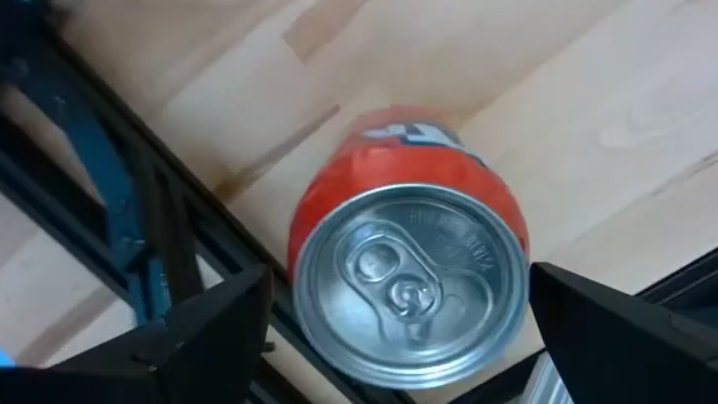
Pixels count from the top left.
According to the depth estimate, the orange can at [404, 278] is 89 mm from the camera.
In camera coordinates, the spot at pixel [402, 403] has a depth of 244 mm.
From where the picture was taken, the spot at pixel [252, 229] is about 226 mm away.
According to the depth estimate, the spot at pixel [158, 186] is 188 mm from the camera.
